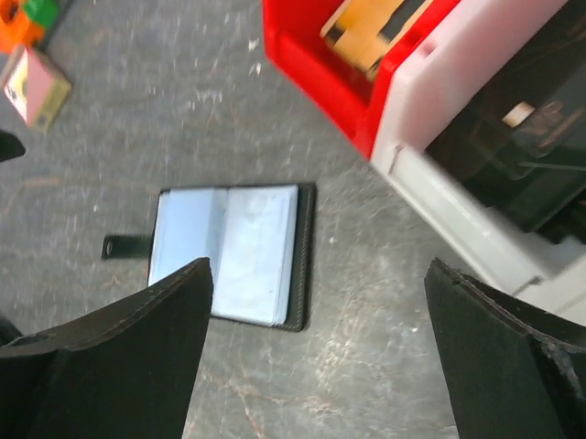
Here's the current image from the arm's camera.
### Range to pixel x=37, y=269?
17.7 in

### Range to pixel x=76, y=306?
15.9 in

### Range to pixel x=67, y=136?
18.2 in

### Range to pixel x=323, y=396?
10.0 in

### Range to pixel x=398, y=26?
9.6 in

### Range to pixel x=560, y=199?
7.2 in

